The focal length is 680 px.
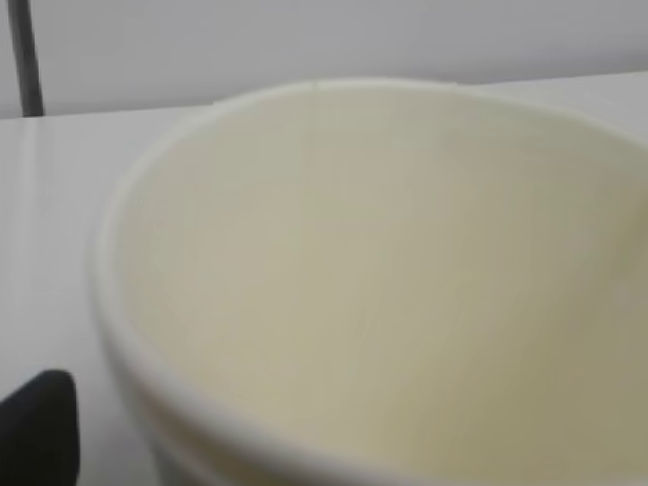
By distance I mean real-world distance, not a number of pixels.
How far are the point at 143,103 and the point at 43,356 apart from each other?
0.164 m

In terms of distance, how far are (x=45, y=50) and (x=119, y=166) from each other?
6.6 cm

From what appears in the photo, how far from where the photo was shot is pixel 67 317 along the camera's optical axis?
0.173 m

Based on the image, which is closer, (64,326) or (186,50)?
(64,326)

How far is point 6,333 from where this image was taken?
6.57 inches

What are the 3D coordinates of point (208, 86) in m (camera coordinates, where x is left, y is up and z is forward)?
(0.052, 0.071, 0.306)

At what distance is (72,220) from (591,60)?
309mm

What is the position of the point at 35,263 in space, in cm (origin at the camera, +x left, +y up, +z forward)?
(8.2, -0.6, 19.2)

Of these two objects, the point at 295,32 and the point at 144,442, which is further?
the point at 295,32

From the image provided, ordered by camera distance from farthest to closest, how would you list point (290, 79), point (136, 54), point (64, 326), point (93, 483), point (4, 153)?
point (290, 79) > point (136, 54) > point (4, 153) > point (64, 326) > point (93, 483)

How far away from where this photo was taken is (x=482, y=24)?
34.8 centimetres

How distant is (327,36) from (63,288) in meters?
0.186

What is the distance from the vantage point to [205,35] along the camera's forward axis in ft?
0.959

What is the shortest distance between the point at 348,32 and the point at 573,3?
13.1 centimetres

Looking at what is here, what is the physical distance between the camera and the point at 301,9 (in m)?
0.303

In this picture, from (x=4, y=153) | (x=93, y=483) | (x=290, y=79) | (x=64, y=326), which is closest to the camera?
(x=93, y=483)

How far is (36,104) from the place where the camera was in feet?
0.929

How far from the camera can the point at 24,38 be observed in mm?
267

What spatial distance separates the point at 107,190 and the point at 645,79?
0.307 m

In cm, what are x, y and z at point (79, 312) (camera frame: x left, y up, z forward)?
(6.3, -1.8, 17.6)

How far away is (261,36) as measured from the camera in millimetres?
303

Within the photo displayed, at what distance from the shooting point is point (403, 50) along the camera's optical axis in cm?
33.8

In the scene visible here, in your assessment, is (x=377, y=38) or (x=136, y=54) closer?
(x=136, y=54)
